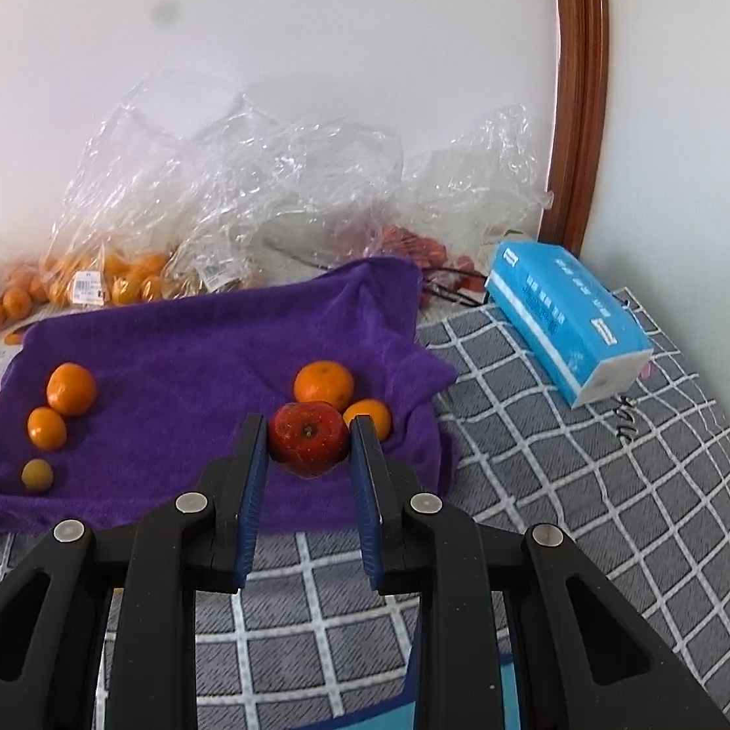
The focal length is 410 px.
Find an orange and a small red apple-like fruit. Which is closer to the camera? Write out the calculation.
Orange: at (328, 382), depth ≈ 27.1 cm
Small red apple-like fruit: at (306, 432), depth ≈ 11.2 cm
Compare the depths: 11.2 < 27.1
Closer to the camera: small red apple-like fruit
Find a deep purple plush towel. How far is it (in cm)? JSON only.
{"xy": [178, 370], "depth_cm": 32.8}
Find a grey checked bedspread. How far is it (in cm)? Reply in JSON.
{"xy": [601, 477], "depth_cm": 20.7}
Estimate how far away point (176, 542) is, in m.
0.065
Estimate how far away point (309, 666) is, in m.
0.151
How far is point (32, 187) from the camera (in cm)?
41.9
